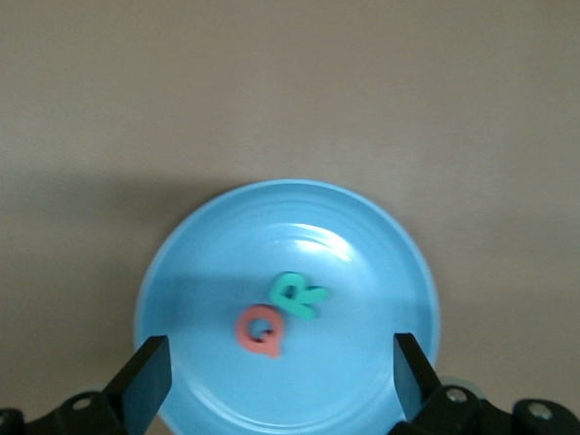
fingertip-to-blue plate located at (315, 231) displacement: Right 0.017 meters, up 0.027 meters and forward 0.105 meters
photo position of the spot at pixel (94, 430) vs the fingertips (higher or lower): Lower
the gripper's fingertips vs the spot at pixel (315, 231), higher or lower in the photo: Lower
